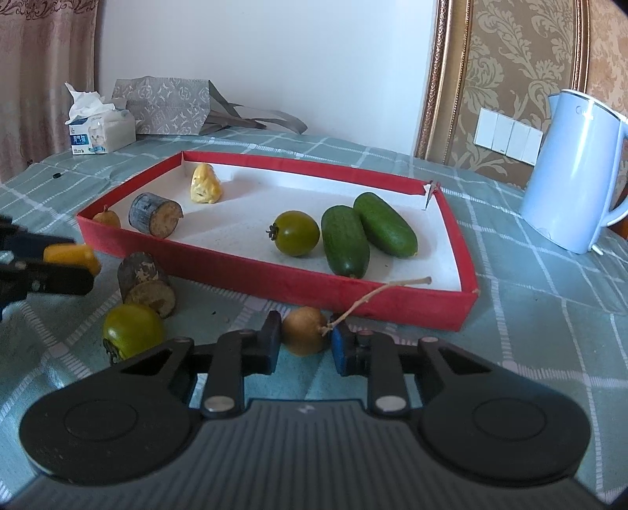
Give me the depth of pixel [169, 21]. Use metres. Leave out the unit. 0.684
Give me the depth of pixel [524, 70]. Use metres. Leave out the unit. 0.424
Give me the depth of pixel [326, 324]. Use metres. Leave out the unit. 0.137
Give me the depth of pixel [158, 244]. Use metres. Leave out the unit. 0.181
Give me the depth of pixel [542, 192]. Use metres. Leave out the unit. 0.329
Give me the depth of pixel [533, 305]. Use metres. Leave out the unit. 0.202
